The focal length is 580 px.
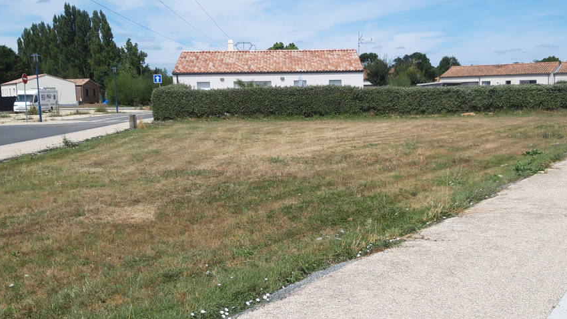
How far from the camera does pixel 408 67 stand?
72.6 meters

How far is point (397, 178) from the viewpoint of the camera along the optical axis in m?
11.3

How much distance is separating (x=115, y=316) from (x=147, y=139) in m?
18.0

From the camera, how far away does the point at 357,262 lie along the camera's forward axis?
5.59 m

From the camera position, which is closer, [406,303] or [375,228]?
[406,303]

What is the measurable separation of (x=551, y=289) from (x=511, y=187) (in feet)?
16.2

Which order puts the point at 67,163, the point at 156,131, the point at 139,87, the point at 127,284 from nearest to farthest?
the point at 127,284 → the point at 67,163 → the point at 156,131 → the point at 139,87

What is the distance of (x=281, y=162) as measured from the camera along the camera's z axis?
561 inches

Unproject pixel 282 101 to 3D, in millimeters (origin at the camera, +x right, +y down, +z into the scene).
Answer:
(-37, -3242, 32434)

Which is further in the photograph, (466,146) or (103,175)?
(466,146)

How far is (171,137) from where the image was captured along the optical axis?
22826mm

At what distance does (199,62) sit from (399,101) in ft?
65.6

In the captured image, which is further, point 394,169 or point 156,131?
point 156,131

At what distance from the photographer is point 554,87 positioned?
3030 cm

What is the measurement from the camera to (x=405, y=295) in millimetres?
4628

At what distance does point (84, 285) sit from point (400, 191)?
5720 millimetres

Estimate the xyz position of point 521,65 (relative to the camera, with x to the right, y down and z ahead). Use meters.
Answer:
(29.43, -11.72, 70.07)

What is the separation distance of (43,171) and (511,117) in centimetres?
2244

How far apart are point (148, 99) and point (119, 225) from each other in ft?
191

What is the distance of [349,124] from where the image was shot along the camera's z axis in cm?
2760

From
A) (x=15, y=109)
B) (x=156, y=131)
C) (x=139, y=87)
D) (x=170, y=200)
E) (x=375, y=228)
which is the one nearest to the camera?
(x=375, y=228)

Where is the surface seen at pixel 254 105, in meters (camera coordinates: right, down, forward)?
(-1.59, -2.98, 32.52)

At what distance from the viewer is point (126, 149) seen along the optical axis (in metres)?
18.8
